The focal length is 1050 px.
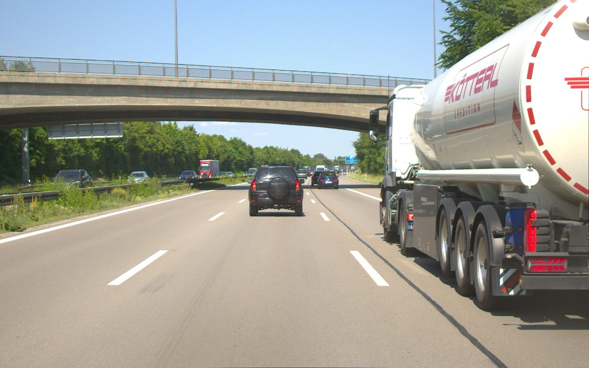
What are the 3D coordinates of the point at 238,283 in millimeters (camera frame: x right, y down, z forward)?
(-735, 1390, 14268)

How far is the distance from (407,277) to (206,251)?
539cm

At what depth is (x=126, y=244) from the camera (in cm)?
2108

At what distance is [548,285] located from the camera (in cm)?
960

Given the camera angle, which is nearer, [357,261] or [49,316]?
[49,316]

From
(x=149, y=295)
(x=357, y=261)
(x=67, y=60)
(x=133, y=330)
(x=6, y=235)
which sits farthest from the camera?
(x=67, y=60)

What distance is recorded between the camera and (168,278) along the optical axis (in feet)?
48.4

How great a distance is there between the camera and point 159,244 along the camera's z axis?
69.7 ft

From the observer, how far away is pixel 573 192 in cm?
969

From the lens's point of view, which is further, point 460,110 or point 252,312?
point 460,110

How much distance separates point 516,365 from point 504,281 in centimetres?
225

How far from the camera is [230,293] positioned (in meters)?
12.9

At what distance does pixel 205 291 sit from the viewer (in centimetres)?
1332

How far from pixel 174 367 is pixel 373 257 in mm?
10703

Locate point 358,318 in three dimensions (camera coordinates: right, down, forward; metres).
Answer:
(0.68, 1.42, 10.83)

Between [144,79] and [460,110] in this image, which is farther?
[144,79]

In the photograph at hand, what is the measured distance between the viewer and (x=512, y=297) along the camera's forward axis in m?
10.5

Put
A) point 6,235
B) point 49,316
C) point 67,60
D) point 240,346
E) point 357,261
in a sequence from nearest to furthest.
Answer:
point 240,346 < point 49,316 < point 357,261 < point 6,235 < point 67,60

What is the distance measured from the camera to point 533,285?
957 centimetres

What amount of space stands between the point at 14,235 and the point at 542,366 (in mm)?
17880

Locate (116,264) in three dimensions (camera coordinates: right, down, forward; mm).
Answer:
(-2846, 1345, 16961)

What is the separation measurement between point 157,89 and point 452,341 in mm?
66821

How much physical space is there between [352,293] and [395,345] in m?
3.91
